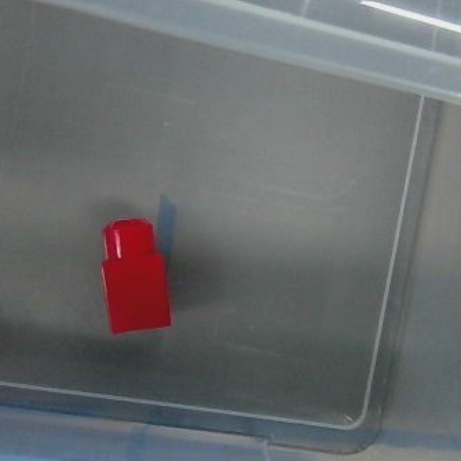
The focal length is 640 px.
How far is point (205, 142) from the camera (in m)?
0.358
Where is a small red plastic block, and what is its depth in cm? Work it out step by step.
Location: (136, 292)
Edges: (125, 219), (141, 329)
Size in the image = √((141 - 125)² + (329 - 219)²) = 111 px
Physical size ≈ 5.7 cm
Distance from the camera = focal length · physical size / size in the image = 640 · 5.7 / 111 = 32.9 cm
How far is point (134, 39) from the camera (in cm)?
34.8
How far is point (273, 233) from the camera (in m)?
0.368
